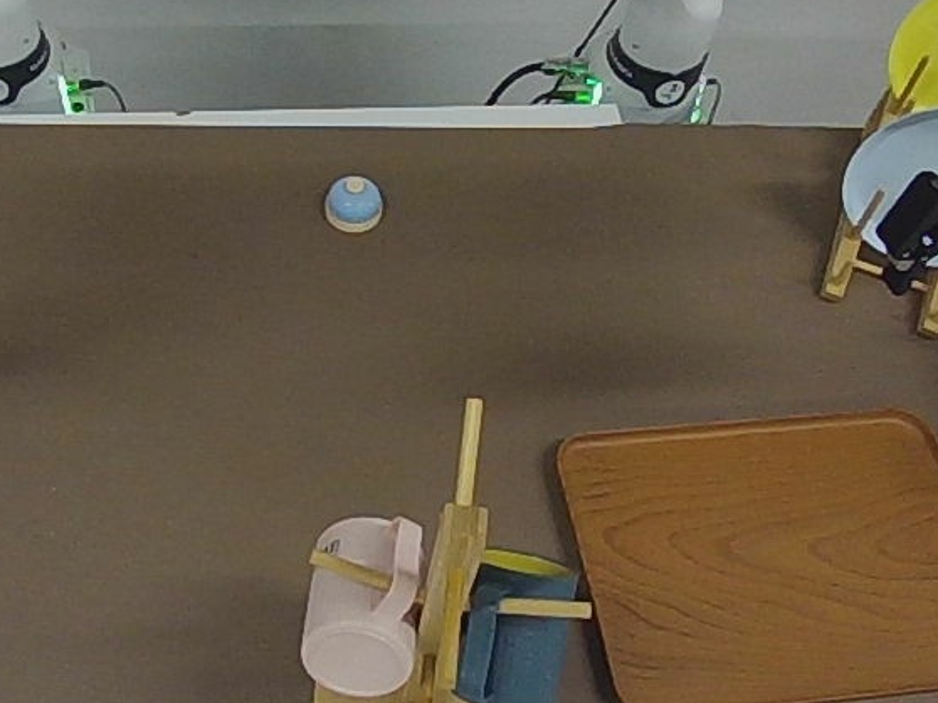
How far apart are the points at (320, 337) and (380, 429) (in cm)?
12.4
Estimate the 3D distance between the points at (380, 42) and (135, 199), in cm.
91.3
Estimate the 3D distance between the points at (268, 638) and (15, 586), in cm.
22.7
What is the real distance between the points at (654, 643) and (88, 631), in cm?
48.3
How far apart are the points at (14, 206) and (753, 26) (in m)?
1.448
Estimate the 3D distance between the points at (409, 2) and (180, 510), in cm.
120.7
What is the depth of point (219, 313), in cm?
108.2
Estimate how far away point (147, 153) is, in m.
1.216
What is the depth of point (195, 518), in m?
0.946
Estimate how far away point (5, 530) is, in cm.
93.8
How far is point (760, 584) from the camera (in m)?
0.911
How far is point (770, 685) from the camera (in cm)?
86.1
